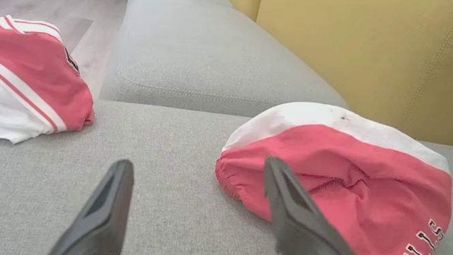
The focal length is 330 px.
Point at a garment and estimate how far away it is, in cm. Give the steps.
Position in the image: (376, 180)
Endpoints: (251, 119), (438, 245)
Span in the image = sqrt((438 - 251)^2 + (245 - 119)^2) = 225 px
True span ≈ 16.7 cm
Depth = focal length * true span / span in the image = 330 * 16.7 / 225 = 24.5 cm
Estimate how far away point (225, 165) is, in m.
0.298
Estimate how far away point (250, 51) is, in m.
0.854
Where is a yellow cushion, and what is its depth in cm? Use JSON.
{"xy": [427, 32], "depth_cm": 63.7}
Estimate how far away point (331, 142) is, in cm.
24.5
